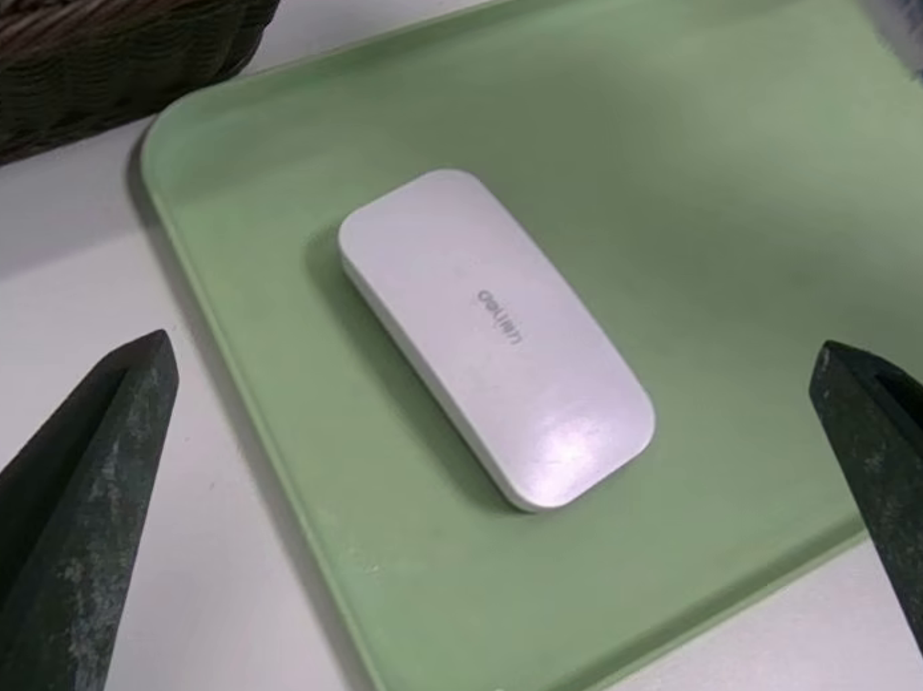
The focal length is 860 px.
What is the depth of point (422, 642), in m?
0.29
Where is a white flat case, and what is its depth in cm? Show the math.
Position in the image: (494, 334)
Edges: (395, 190), (602, 480)
Span in the image = √((602 − 395)² + (480 − 190)²) = 356 px
Real span ≈ 12.9 cm
Depth = focal length × real span / span in the image = 860 × 12.9 / 356 = 31.2 cm
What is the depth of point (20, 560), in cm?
8.0
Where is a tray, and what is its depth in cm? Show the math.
Position in the image: (773, 239)
Edges: (500, 0), (816, 560)
Span in the image = √((816 − 500)² + (560 − 0)²) = 643 px
Real span ≈ 27.0 cm
Depth = focal length × real span / span in the image = 860 × 27.0 / 643 = 36.1 cm
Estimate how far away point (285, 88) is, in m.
0.36
